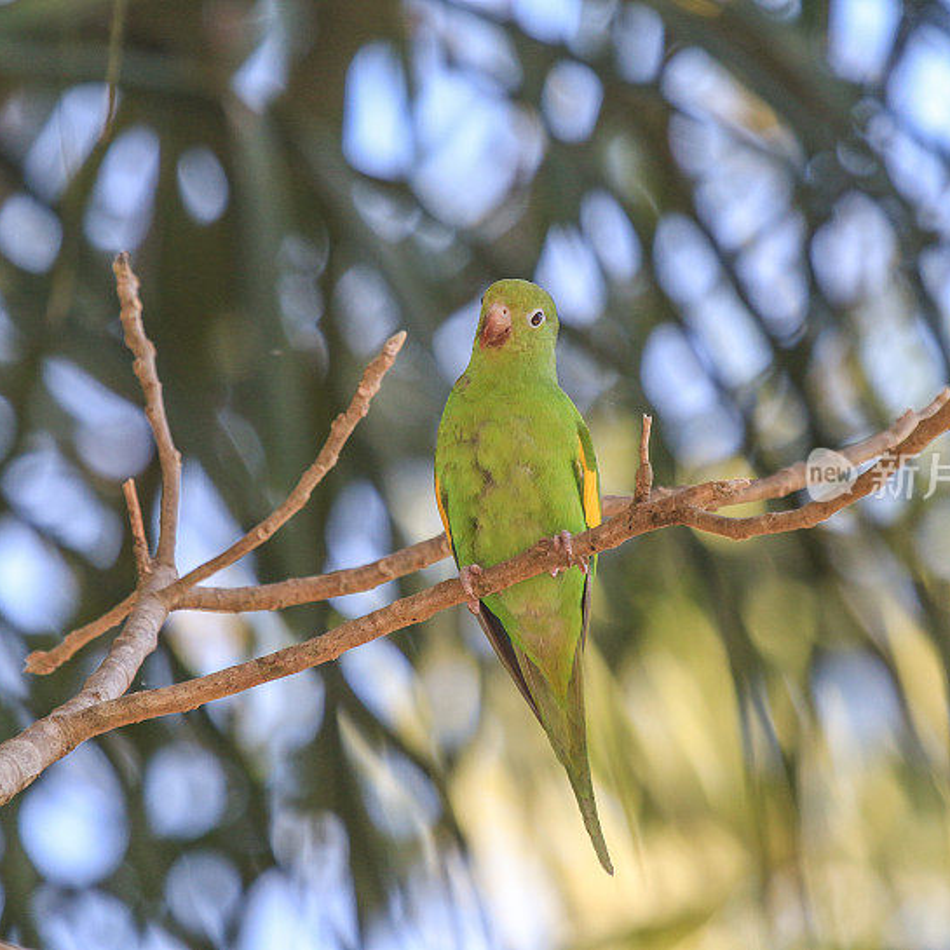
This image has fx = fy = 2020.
Question: So how far away from us is the bare branch at (659,509) in this picture? (in m) Just the number.
Answer: 0.669

Question: Report the longest visible dimension of the thin twig at (260,536). (in m) Just the number.
Answer: 0.199

Question: Tell me how long the tree branch at (152,401) is, end to end. (in m) Just the number.
Answer: 0.117

Question: How far is the thin twig at (260,536) from where the picture was taken? (in m) Just the number.
Answer: 0.764

Question: the depth at the tree branch at (152,401)? (in m) Just the number.
Answer: 0.752

